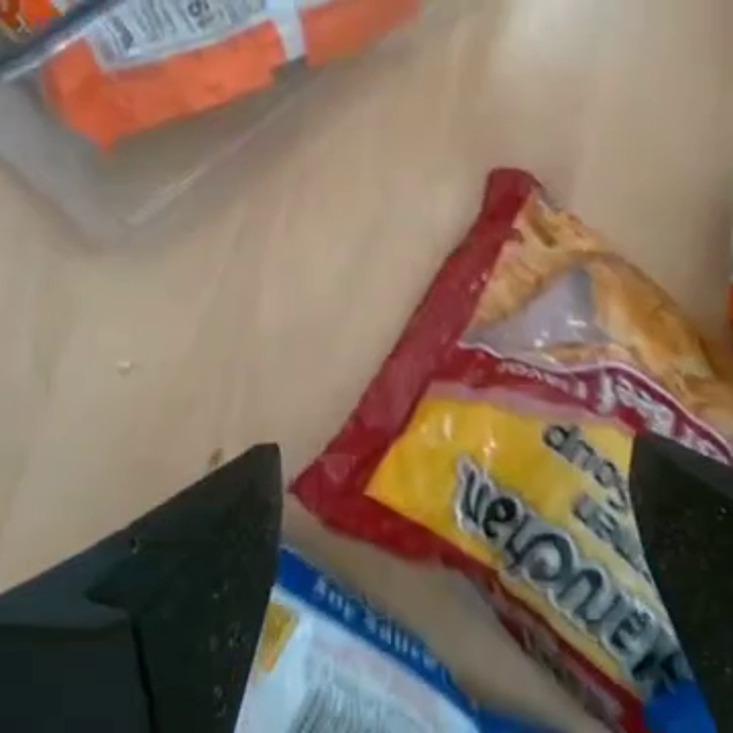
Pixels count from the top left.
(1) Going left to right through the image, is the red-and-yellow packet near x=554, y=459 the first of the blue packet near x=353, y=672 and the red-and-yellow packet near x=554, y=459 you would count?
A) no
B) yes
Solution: A
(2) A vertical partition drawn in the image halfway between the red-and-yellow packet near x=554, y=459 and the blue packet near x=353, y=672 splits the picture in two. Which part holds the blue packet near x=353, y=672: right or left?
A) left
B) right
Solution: A
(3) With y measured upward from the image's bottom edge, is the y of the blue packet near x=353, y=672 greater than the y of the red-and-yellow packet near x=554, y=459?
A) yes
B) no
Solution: B
